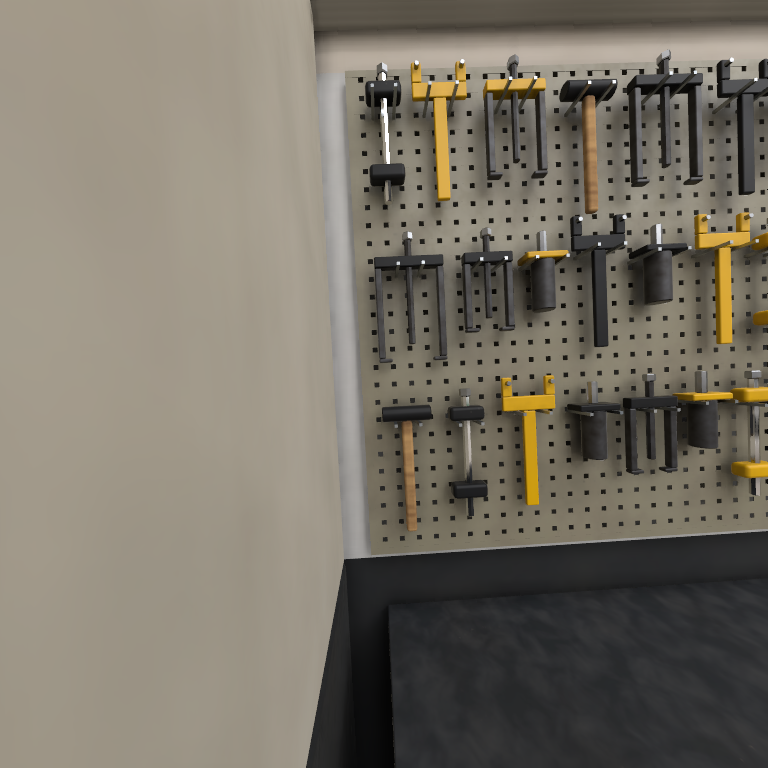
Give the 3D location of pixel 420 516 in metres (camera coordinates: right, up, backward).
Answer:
(0.081, -0.293, -0.612)

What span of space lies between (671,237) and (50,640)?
38.68 inches

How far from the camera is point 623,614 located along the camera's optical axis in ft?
1.897

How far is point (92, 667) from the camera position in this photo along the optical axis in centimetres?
8.8

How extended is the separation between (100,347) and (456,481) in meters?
0.593

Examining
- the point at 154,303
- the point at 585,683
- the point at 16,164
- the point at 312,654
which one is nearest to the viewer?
the point at 16,164

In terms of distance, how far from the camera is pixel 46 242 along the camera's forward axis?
0.081 metres

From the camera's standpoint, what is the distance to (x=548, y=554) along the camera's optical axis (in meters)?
0.644

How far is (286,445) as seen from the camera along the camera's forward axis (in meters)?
0.278

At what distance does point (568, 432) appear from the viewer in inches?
24.23

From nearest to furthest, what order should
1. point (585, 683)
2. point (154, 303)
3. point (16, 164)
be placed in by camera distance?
point (16, 164) → point (154, 303) → point (585, 683)

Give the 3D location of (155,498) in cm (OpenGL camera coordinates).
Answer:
(-9.5, -4.8, -11.5)

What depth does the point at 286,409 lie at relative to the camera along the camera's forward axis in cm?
28.4

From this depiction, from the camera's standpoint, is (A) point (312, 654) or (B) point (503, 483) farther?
(B) point (503, 483)

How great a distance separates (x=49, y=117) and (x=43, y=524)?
4.72 inches

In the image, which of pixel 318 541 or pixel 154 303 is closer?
pixel 154 303

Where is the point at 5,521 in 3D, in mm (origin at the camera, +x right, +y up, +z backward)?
(-95, -34, -69)

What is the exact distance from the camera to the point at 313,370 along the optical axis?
413 mm

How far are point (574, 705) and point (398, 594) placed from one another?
33.5cm

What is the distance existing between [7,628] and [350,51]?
3.127 ft

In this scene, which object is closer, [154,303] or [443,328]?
[154,303]

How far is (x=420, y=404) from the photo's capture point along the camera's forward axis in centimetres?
60.6

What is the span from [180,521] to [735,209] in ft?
3.584
